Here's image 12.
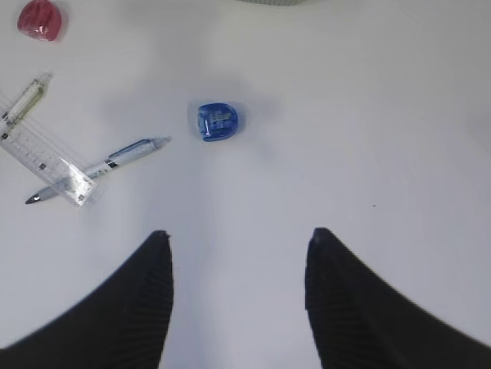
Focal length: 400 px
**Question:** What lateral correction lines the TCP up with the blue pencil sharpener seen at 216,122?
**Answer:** Left by 0.6 inches

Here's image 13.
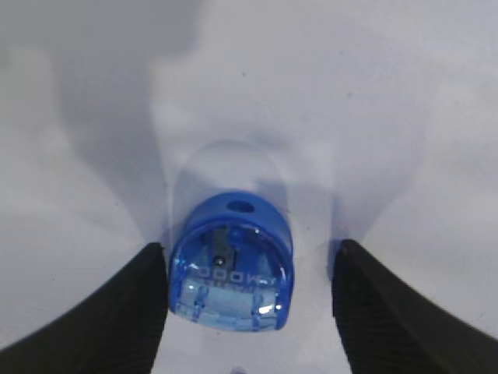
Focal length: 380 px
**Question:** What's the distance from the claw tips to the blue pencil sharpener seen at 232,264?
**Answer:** Roughly 0.6 inches

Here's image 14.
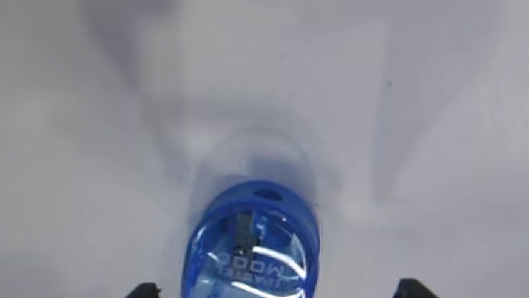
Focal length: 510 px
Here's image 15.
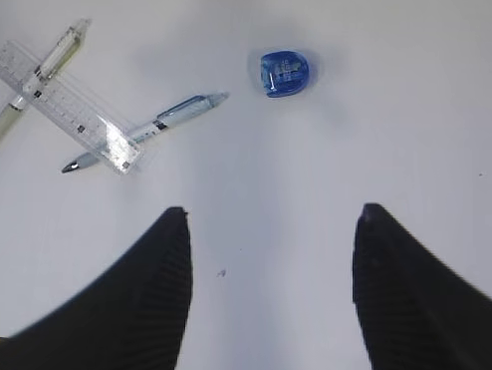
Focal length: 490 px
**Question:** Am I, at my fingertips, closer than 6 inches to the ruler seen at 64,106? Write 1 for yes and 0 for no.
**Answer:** 0

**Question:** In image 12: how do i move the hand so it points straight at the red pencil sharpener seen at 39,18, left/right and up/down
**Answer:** Left by 7.7 inches, then up by 1.2 inches

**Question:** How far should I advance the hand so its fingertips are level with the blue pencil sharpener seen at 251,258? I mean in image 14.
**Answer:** Roughly 0.6 inches

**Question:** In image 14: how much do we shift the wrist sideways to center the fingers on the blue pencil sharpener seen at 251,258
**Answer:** Left by 0.2 inches

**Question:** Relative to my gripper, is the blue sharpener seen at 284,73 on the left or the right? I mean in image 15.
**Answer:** Right

